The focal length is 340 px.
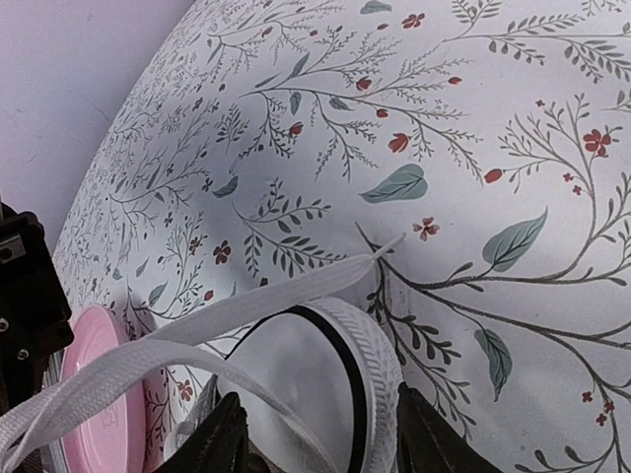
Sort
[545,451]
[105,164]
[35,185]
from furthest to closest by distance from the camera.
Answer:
[35,185]
[105,164]
[545,451]

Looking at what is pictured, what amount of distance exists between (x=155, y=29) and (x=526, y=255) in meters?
0.824

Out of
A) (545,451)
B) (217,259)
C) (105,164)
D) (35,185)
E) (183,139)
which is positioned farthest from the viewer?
(35,185)

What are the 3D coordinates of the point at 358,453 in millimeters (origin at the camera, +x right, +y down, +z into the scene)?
(13, 69, 90)

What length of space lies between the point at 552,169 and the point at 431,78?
84 mm

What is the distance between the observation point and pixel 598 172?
0.100 m

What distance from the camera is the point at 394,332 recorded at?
0.132m

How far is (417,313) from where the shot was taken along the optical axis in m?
0.130

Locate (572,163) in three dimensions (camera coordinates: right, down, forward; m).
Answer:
(0.105, -0.029, 0.108)

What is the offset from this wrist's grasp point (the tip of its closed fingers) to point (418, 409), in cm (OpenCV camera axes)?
(2.6, -0.6, -1.5)

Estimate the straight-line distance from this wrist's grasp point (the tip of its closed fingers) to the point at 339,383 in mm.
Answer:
9

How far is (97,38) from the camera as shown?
0.530m

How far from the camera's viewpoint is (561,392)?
0.285 feet

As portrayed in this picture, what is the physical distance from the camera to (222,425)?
75mm

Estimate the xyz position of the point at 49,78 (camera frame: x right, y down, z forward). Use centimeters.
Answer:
(-55.7, -32.6, 49.4)

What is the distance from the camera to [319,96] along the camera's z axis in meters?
0.210

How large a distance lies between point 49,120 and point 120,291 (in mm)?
532

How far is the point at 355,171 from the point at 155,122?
0.339 meters

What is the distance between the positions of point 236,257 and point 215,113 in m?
0.160

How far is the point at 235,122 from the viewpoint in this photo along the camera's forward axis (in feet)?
0.857

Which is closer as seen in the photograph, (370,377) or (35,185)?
(370,377)

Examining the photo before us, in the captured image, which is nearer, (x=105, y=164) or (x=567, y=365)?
(x=567, y=365)

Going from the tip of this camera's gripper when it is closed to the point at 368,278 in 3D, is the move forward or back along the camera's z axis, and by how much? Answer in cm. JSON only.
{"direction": "forward", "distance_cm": 5.5}

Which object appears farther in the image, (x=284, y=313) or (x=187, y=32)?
(x=187, y=32)

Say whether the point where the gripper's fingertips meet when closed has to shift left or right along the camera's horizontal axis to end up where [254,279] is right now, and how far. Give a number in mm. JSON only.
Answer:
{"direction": "left", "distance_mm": 37}

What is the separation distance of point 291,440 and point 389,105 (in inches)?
6.54

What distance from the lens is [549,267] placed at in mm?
104
